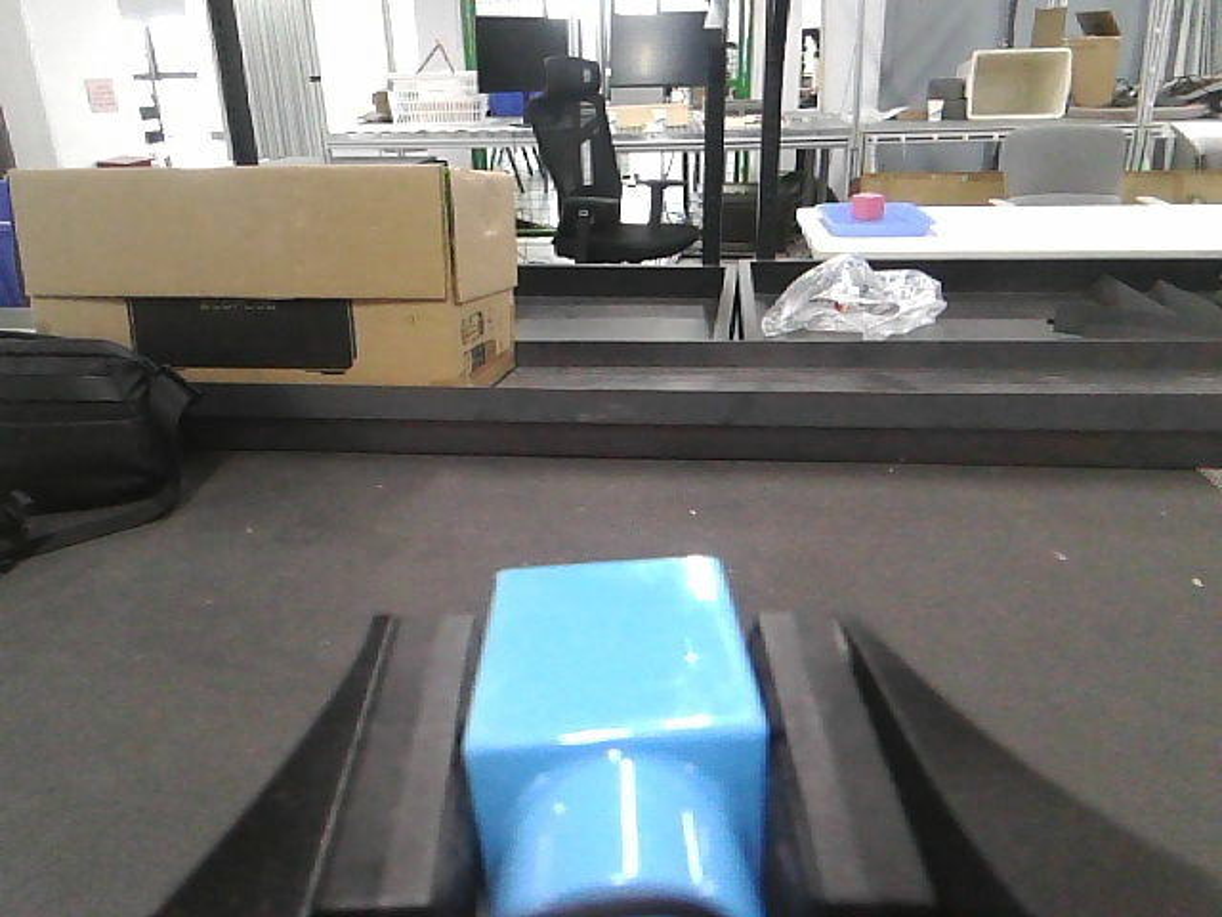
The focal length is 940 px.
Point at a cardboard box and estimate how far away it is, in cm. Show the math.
Pixel: (340, 276)
Edges: (264, 167), (264, 381)
Size in the image = 381 - 167 = 214 px
Real size ≈ 21.6 cm
Depth = focal length · real size / size in the image = 940 · 21.6 / 214 = 94.9 cm
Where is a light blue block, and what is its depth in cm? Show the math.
Pixel: (617, 736)
Edges: (464, 736), (766, 736)
Size in the image = 766 - 464 = 302 px
Real size ≈ 2.8 cm
Depth = focal length · real size / size in the image = 940 · 2.8 / 302 = 8.7 cm
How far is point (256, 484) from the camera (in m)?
0.93
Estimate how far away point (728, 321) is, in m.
1.51
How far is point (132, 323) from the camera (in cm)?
98.5
